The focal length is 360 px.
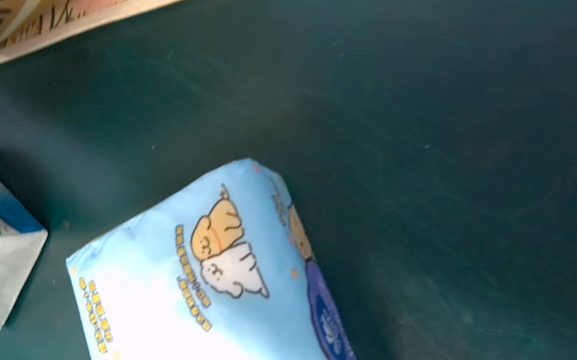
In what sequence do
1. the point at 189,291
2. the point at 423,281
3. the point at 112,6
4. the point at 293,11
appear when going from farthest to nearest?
the point at 112,6
the point at 293,11
the point at 423,281
the point at 189,291

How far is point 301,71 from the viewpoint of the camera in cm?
19.0

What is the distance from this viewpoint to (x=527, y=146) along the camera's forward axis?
0.538 feet

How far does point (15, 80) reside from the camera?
242 mm

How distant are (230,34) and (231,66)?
0.67 inches

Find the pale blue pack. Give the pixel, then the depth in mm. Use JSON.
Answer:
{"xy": [232, 343], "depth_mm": 120}

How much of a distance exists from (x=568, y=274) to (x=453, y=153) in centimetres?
5.7

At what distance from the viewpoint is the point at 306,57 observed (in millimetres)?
190

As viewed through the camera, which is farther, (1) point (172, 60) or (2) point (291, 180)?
(1) point (172, 60)

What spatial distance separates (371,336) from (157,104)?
165mm

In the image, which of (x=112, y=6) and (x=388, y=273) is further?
(x=112, y=6)

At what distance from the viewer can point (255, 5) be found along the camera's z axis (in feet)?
0.657

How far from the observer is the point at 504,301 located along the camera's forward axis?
0.522ft

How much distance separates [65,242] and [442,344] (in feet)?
0.728

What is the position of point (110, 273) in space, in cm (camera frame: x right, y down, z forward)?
(-7.5, 3.7, 13.7)

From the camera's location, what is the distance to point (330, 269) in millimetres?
176

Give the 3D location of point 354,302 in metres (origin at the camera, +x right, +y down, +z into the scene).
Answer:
(0.029, 0.053, 0.172)

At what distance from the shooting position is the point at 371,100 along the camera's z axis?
0.591 feet
